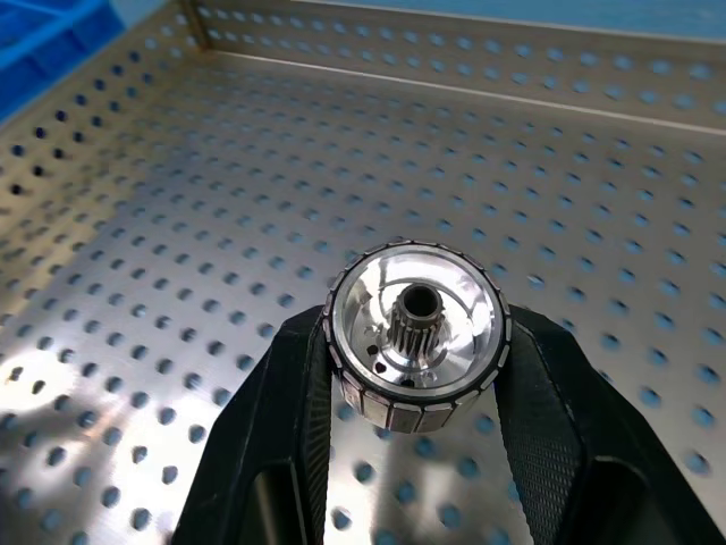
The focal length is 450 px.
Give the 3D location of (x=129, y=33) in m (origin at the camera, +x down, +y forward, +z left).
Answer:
(-0.151, 0.279, 0.145)

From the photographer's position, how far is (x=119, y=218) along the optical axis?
0.230 m

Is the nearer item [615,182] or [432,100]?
[615,182]

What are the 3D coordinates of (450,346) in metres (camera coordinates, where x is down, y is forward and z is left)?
(0.014, 0.085, -0.018)

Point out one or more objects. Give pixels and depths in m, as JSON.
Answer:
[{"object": "shiny silver roller", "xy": [416, 334], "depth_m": 0.082}]

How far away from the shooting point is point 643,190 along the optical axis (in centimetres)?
19.6

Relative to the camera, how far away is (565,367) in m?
0.071

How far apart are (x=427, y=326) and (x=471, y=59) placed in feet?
0.667

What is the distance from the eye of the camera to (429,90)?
0.256 meters

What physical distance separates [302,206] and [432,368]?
149 millimetres

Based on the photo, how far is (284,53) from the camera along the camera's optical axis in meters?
0.291

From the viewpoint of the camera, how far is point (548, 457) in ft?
0.224

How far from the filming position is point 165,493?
0.150m

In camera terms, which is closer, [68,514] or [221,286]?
[68,514]

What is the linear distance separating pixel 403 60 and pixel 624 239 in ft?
0.507

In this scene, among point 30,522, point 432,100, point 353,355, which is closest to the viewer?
point 353,355

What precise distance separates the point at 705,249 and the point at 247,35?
286 millimetres

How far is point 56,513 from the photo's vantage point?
0.151m
